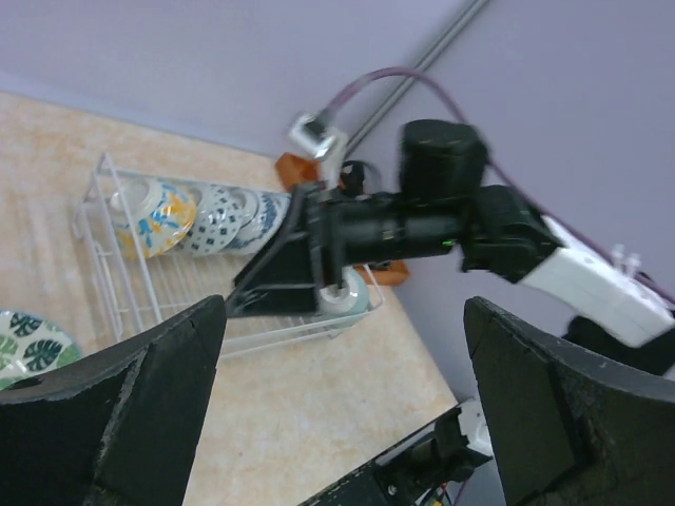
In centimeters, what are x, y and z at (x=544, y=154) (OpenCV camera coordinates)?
(42.3, -20.8, 85.9)

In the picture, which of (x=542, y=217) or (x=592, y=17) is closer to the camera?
(x=542, y=217)

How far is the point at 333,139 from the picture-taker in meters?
0.34

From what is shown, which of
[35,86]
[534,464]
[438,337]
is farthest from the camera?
[438,337]

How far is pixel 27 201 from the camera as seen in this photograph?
53.9 centimetres

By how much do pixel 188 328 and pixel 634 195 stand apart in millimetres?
879

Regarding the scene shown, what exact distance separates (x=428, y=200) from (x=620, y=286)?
0.711 feet

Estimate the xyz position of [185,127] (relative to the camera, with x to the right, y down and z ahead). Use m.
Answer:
(-0.330, -0.265, 0.857)

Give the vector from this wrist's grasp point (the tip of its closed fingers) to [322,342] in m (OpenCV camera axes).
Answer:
(-0.038, 0.141, 0.598)

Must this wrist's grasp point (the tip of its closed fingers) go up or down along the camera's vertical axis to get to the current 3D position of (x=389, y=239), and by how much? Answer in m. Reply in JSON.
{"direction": "up", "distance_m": 0.031}

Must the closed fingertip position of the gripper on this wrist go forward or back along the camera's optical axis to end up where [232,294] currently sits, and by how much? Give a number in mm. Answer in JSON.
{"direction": "forward", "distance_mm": 166}

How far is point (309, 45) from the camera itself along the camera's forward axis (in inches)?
33.18

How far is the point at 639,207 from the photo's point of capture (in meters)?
0.75

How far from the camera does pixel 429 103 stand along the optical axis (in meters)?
1.03

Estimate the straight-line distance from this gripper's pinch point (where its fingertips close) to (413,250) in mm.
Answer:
223

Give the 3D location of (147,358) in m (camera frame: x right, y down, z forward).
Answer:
(-0.044, 0.024, 0.092)

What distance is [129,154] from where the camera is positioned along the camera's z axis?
0.71 m

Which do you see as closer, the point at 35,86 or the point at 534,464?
the point at 534,464

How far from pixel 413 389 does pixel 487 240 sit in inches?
22.51

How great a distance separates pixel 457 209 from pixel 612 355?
0.27 metres

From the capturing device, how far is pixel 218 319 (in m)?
0.14

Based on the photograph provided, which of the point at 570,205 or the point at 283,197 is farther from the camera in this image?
the point at 570,205

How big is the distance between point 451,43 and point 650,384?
3.554 ft

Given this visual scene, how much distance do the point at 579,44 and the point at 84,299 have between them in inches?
38.52

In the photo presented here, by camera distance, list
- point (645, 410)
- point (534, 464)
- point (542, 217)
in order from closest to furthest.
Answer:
point (645, 410) → point (534, 464) → point (542, 217)

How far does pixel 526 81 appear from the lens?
0.88 metres

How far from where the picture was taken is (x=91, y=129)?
0.69 metres
